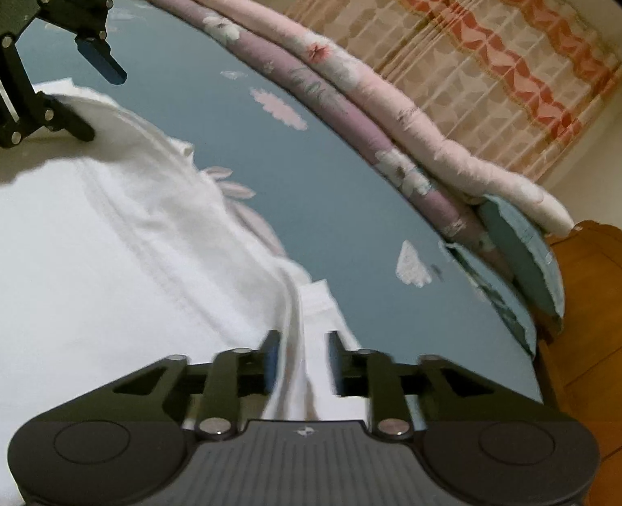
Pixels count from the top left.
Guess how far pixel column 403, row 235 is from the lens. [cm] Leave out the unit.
51.1

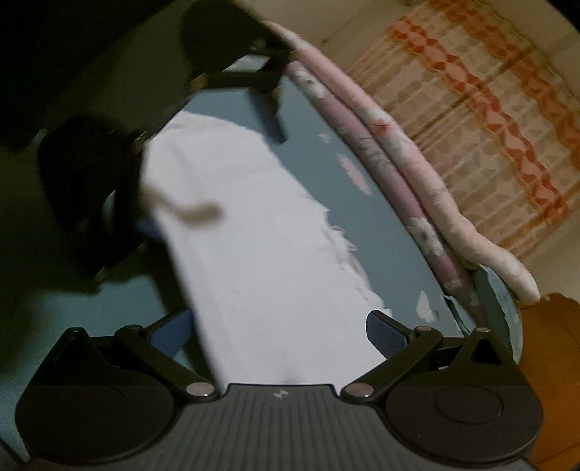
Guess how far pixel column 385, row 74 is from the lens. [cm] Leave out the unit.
200.8

